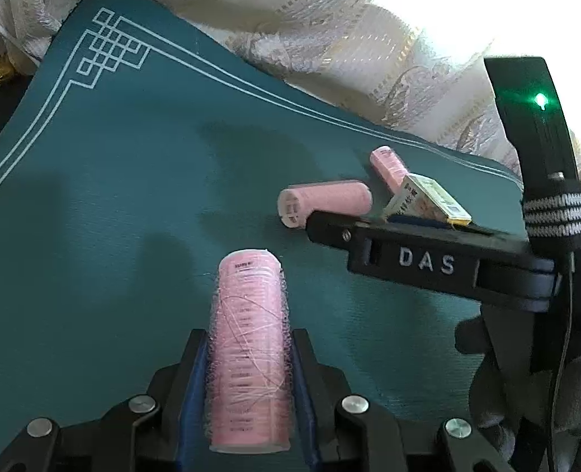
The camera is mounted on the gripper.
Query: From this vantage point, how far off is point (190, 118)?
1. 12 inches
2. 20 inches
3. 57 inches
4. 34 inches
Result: 1
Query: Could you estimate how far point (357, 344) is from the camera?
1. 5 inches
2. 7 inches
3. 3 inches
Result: 2
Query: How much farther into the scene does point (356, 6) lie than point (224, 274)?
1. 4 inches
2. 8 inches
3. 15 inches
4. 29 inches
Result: 2
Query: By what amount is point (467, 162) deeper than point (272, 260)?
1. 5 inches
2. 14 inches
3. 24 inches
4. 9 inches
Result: 2
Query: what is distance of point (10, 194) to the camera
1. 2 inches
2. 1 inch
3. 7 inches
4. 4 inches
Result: 3
